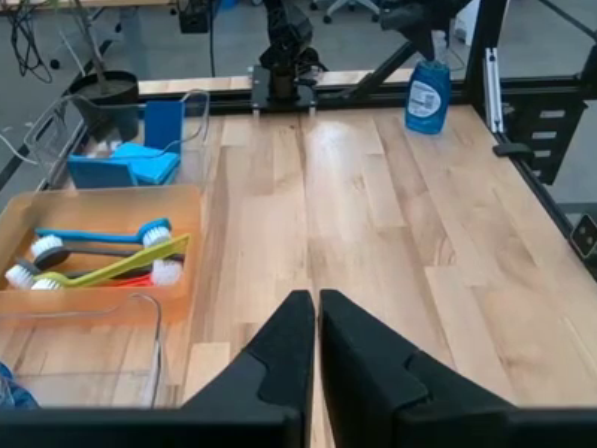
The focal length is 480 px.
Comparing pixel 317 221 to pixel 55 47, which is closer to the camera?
pixel 317 221

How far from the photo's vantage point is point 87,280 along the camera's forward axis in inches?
21.47

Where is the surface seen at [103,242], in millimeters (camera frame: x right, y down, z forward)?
(-258, 25, 626)

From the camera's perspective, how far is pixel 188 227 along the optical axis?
645 millimetres

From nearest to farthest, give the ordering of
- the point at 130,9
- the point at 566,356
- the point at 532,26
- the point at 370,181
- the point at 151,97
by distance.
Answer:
the point at 566,356 < the point at 370,181 < the point at 151,97 < the point at 130,9 < the point at 532,26

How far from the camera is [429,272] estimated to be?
601 mm

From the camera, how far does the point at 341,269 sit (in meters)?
0.607

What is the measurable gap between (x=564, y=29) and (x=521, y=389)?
4084 mm

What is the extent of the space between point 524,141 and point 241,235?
656 mm

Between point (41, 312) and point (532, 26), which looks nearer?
point (41, 312)

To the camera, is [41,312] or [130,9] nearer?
[41,312]

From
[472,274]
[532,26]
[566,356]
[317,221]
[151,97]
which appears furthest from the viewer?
[532,26]

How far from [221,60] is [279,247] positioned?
289.1 centimetres

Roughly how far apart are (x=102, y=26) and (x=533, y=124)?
10.694 feet

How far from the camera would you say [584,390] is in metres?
0.473

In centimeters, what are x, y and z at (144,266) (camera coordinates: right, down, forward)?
(-18.9, 5.2, 57.9)

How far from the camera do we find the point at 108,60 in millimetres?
3203

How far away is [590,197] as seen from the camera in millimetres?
2150

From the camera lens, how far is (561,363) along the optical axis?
49.7 cm

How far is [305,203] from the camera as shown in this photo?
0.712 m

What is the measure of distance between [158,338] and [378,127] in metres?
0.560

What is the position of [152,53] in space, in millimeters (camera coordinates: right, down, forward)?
(-1033, -1208, 3379)

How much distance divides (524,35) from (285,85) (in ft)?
11.279
